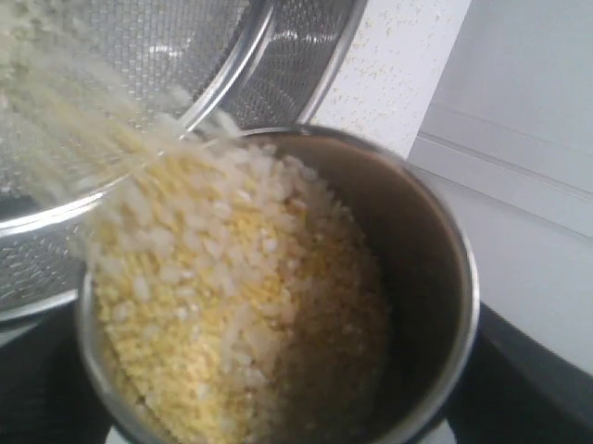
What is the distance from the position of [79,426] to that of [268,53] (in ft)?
0.518

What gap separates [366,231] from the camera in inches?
4.51

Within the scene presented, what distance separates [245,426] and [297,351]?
0.060 feet

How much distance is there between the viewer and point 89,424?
8.9cm

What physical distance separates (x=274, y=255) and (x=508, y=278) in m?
0.722

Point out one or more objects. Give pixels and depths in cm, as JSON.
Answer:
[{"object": "tilted steel cup", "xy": [445, 277], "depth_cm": 9.7}]

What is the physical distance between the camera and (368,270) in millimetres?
113

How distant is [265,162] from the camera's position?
0.106 meters

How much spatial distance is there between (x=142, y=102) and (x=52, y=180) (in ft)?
0.153

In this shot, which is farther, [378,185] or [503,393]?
[378,185]

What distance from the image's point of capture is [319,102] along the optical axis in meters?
0.180

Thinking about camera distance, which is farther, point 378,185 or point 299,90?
point 299,90

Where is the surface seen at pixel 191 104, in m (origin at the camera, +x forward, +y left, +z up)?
(0.199, 0.045, 0.042)

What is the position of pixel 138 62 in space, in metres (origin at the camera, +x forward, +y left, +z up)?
(0.176, 0.060, 0.054)

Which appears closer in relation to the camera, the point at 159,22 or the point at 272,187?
the point at 272,187

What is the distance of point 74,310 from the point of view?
89mm

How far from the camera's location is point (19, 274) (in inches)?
4.81

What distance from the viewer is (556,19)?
69.3cm
